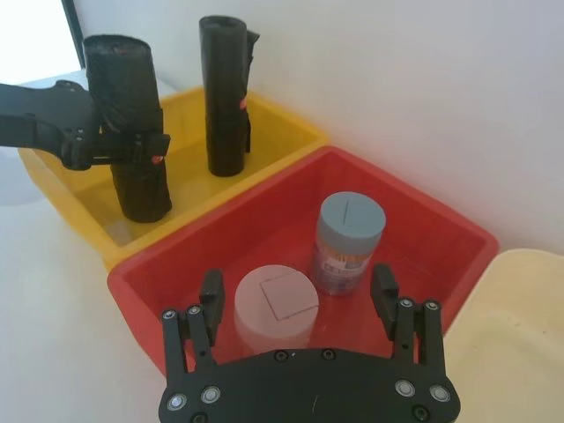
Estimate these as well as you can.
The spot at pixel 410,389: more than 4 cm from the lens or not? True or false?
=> true
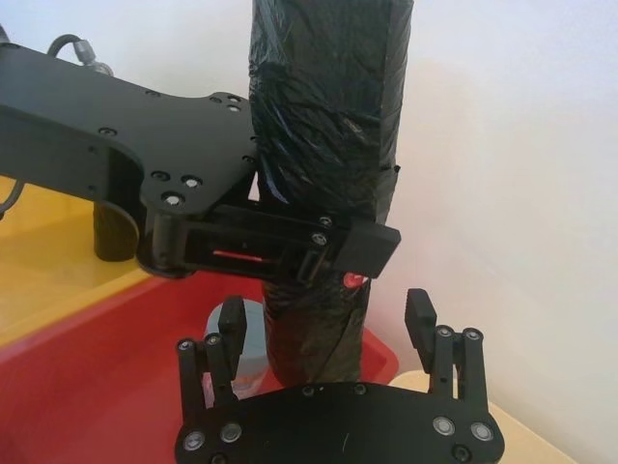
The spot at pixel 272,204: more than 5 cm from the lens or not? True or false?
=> true
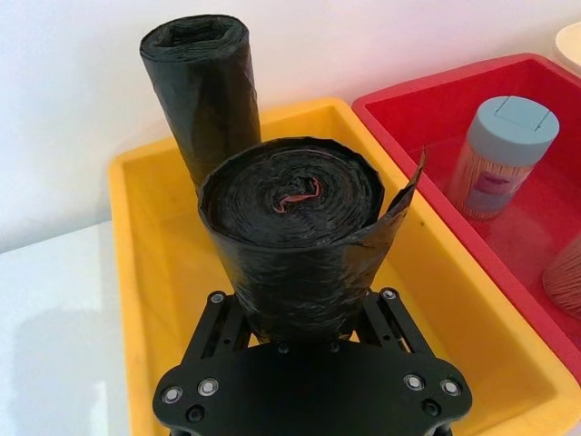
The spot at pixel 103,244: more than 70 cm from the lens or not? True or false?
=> false
